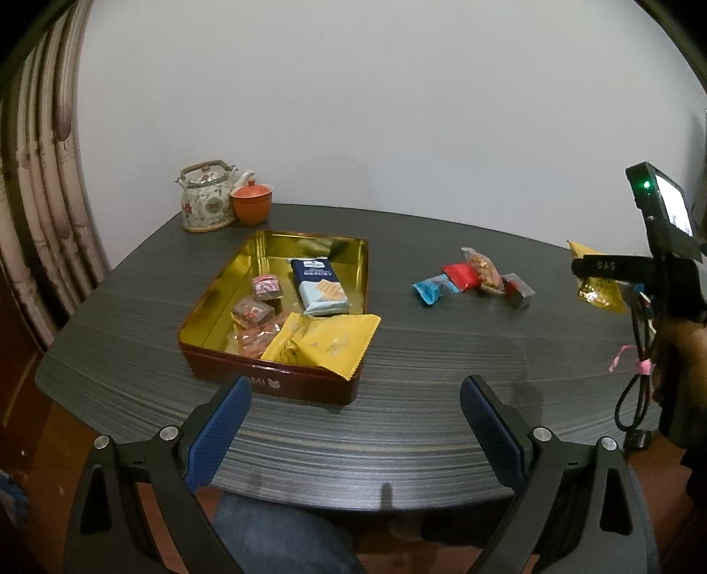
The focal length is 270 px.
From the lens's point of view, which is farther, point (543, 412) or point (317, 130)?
point (317, 130)

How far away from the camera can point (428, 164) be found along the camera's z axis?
54.4cm

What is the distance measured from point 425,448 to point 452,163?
569mm

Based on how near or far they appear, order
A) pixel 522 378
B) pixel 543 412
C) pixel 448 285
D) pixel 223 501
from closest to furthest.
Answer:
1. pixel 223 501
2. pixel 543 412
3. pixel 522 378
4. pixel 448 285

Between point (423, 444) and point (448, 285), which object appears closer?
point (423, 444)

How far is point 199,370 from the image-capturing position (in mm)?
229

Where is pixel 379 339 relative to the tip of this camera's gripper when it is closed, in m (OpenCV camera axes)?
(0.029, 0.013, 0.179)

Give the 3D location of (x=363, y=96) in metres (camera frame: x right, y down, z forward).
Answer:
(0.019, -0.424, 0.455)

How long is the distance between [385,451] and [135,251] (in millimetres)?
566

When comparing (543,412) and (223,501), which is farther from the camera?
(543,412)

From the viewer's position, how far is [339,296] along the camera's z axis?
33.1 centimetres

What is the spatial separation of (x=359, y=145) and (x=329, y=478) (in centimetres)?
59.0

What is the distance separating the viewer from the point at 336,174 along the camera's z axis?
1.871ft

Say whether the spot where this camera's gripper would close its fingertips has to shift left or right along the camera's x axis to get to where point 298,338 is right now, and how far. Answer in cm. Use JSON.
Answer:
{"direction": "left", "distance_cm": 4.9}

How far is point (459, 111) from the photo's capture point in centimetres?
45.8

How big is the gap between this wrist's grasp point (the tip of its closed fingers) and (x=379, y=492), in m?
0.132

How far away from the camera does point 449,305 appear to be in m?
0.371

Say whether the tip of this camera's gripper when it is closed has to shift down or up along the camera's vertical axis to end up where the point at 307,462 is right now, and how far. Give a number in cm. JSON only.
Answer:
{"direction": "down", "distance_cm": 10.1}

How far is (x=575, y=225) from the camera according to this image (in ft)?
1.922

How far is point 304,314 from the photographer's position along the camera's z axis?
0.303 meters

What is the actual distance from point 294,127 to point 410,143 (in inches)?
10.12

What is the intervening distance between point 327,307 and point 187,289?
216 millimetres

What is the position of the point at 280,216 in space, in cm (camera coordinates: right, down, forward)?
(-16.0, -17.7, 55.5)

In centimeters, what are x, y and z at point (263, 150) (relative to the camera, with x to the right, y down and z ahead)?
(-21.0, -33.9, 53.4)

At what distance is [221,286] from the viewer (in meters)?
0.300

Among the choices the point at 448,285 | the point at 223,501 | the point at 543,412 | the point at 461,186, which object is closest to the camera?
the point at 223,501

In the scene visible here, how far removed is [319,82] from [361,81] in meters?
0.087
